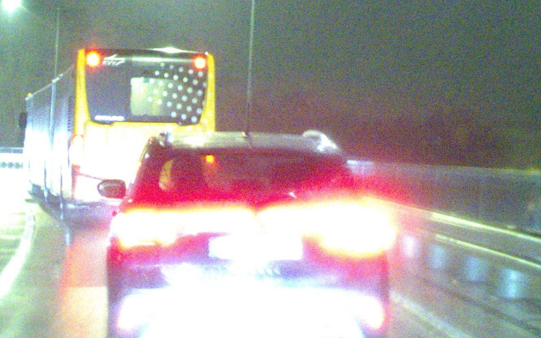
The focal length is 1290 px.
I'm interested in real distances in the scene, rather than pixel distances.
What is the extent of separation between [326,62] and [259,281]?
1220 mm

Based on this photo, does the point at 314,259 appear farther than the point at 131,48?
No

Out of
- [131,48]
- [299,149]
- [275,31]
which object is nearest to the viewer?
[275,31]

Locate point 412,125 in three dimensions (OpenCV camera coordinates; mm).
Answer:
(774, -238, 7002)

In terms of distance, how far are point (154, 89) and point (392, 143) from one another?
1532 centimetres

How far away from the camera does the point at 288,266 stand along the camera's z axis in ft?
22.7

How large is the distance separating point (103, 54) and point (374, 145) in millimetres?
15337

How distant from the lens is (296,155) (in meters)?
7.03

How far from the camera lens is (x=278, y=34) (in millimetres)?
7010

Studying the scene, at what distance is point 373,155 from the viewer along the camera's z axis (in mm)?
7078

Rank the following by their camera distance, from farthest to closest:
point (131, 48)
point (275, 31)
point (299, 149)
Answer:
point (131, 48) > point (299, 149) > point (275, 31)

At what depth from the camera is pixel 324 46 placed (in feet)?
22.6

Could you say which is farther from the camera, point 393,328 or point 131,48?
point 131,48

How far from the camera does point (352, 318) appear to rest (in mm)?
6968

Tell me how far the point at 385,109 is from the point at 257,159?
0.75 meters

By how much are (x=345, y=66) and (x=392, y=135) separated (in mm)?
467

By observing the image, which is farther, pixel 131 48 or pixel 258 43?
pixel 131 48

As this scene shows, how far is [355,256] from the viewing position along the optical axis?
6987 mm

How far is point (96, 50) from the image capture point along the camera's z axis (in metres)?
21.9

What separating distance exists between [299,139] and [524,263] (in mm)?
3817

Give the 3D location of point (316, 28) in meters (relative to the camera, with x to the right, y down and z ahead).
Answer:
(0.25, -0.77, 7.05)

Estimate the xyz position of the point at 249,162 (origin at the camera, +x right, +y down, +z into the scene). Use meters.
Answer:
(-0.12, -0.03, 7.17)

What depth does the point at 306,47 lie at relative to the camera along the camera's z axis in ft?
23.0
